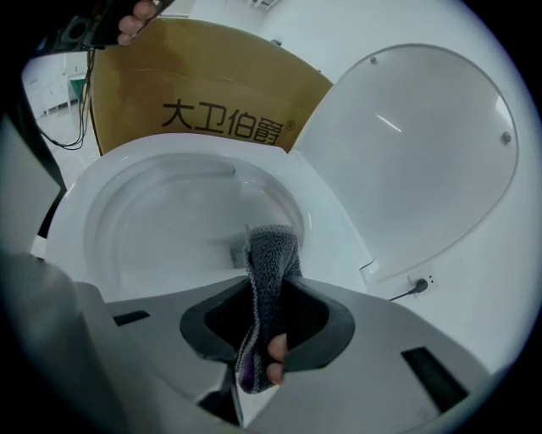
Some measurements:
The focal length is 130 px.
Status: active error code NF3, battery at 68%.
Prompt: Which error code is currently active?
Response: NF3

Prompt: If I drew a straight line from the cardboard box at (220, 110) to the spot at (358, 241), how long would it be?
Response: approx. 16.7 in

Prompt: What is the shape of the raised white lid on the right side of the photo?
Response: A rounded oval

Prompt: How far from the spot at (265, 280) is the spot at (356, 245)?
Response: approx. 6.2 in

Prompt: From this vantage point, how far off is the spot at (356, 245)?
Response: approx. 6.7 in

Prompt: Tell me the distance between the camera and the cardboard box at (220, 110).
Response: approx. 10.5 in

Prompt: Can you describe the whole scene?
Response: A wide-angle camera looks down past a grey and black gripper holding a dark grey cloth above an open white toilet. Behind the toilet stands a large brown cardboard box printed with Chinese characters, and a black plug sits in a socket on the white wall to the right. Part of a hand and some dark cables are visible at the upper left.

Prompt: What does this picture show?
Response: A gripper holds a dark grey cloth over a white toilet with its lid raised, with a large cardboard box behind it.

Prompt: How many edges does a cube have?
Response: 12 edges

